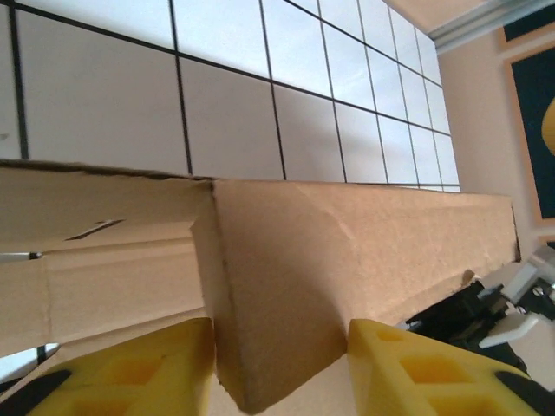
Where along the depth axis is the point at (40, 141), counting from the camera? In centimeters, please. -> 18.8 centimeters from the camera.
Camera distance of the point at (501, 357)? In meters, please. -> The point at (501, 357) sits about 0.261 meters away.
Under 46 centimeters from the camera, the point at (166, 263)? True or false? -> true
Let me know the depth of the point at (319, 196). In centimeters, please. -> The point at (319, 196) sits about 9.7 centimeters away.
